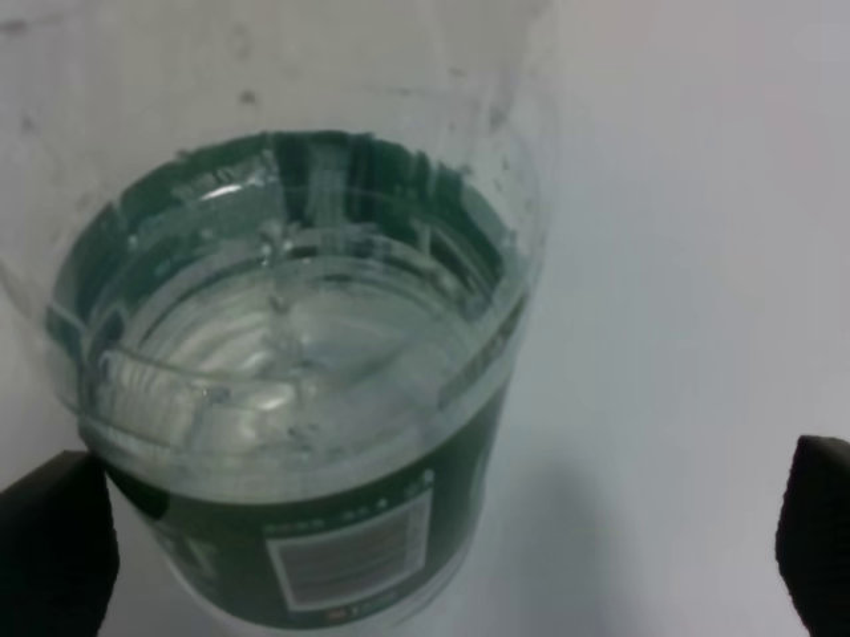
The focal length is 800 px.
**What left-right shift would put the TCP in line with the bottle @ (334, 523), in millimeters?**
Probably 15 mm left.

